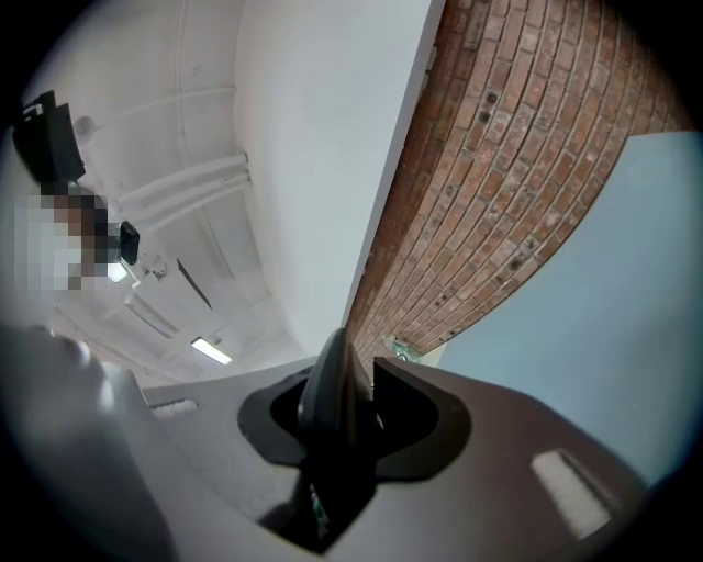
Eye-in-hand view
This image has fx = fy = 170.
[request] If I'm looking through this camera, how far away is the spot at pixel (302, 311)? Report lengths in centimeters. Round it. Leave out the unit.
[reply] 200
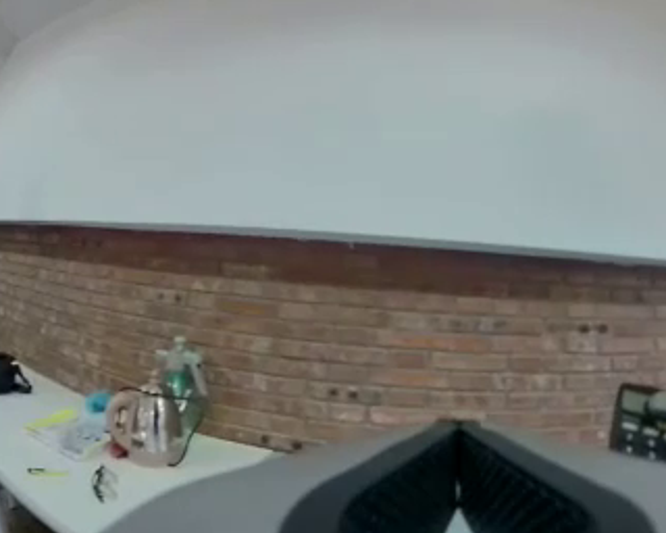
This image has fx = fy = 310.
[request] If I'm looking through this camera, how far away is the spot at pixel (648, 184)? Report lengths in centimeters. Round it. Leave out the unit.
[reply] 65
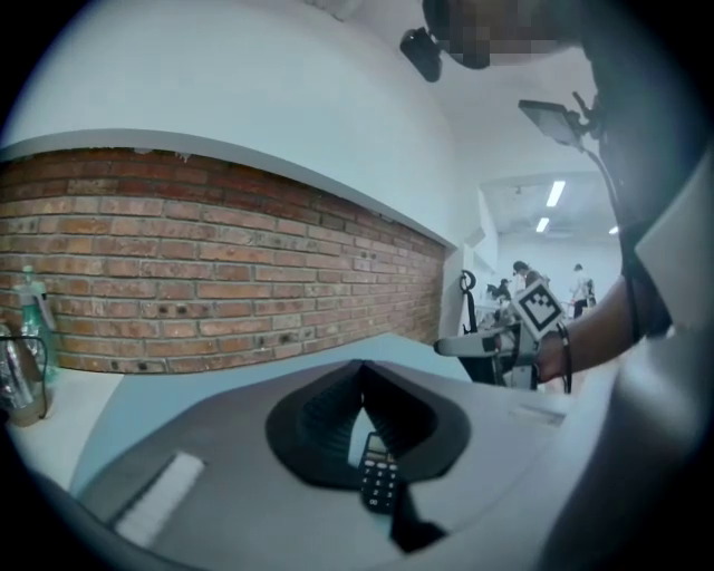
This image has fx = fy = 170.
[request] If I'm looking through this camera, how far away is the spot at pixel (293, 252)? Report lengths in centimeters. Round it. Leave out the unit.
[reply] 58
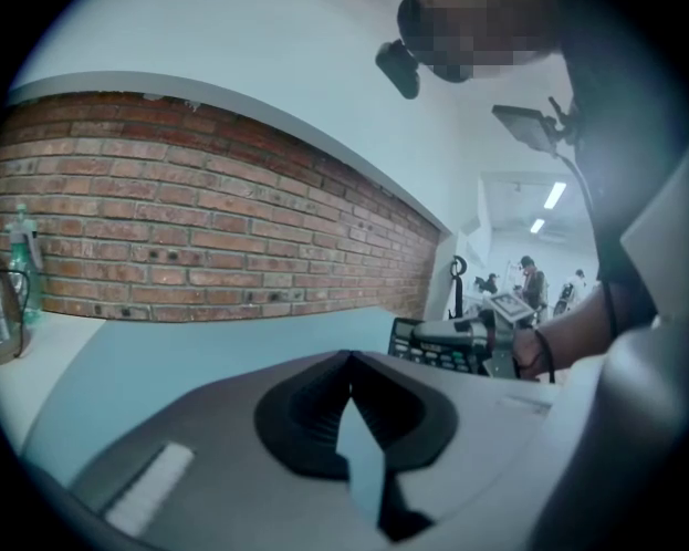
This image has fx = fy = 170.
[request] If I'm looking through this camera, how far away is the calculator near (419, 354)? Report lengths in centimeters. Round it. Leave out the unit.
[reply] 21
